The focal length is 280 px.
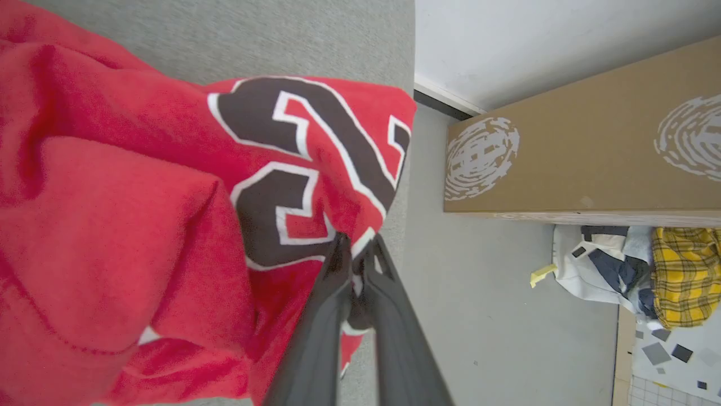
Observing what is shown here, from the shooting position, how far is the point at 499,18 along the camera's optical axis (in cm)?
42.0

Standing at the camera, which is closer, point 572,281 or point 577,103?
point 577,103

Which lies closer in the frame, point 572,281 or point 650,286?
point 650,286

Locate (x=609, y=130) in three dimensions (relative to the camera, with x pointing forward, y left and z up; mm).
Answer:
(427, -396, 114)

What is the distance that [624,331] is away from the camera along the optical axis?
1054mm

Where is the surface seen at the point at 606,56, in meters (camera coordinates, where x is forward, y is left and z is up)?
(0.469, -0.434, 0.258)

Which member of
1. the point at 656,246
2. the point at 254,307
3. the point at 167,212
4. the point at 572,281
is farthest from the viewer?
the point at 572,281

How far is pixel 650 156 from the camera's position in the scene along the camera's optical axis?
0.38 m

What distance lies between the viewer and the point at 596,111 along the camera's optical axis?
444mm

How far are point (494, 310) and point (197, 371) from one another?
31.77 inches

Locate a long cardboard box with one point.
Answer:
[586,146]

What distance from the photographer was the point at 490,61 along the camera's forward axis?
0.51 m

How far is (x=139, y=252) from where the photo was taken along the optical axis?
0.07 meters

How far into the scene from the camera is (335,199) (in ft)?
0.32

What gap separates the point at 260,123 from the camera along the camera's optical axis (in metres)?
0.09

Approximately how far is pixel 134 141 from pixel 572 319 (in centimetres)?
125.0

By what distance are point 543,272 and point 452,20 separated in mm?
772

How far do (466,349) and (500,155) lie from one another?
1.614 feet
